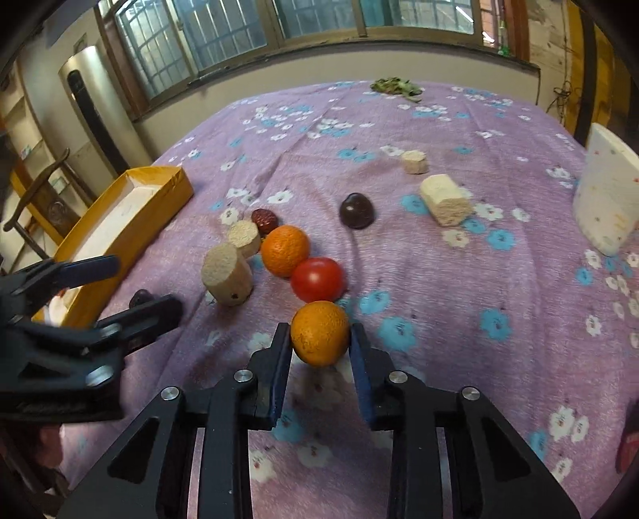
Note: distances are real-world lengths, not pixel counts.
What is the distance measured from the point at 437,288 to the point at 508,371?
2.79 inches

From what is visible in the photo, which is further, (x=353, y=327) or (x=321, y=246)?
(x=321, y=246)

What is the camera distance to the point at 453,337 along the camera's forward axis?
12.0cm

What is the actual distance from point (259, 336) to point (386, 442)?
97 mm

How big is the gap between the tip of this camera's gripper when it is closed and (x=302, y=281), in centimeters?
3.2

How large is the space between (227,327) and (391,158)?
22.3 centimetres

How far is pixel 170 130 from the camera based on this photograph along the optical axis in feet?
4.606

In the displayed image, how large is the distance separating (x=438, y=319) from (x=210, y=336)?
0.147m

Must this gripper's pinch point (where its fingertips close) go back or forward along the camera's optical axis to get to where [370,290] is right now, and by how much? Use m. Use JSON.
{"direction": "forward", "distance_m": 0.021}

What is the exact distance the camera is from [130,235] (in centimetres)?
21.5

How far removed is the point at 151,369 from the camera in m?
0.144

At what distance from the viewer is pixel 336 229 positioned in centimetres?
18.5

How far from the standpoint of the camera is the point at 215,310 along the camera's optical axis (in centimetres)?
16.6

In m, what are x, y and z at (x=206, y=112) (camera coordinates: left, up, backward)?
(0.726, 1.008, -1.261)

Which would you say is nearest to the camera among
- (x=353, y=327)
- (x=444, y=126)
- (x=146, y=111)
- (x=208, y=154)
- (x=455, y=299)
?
(x=353, y=327)

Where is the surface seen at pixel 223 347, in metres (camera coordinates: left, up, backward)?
(0.061, -0.053, -0.146)

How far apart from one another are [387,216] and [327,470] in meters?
0.175

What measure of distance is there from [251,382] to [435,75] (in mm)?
1315

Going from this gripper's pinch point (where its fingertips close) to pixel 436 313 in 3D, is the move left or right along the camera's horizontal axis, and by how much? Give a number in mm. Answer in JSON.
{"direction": "right", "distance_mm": 69}

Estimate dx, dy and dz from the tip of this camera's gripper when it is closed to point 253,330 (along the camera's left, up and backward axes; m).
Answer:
(0.042, -0.004, -0.020)

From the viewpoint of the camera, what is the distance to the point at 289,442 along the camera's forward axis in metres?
0.104

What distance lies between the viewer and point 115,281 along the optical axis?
0.208 m

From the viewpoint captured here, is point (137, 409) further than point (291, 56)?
No

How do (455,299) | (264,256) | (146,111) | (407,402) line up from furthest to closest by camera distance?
(146,111), (264,256), (455,299), (407,402)

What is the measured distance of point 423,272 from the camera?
0.150 m

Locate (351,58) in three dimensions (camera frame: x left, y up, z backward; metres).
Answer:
(-0.164, 0.993, -0.854)

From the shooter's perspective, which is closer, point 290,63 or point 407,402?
point 407,402
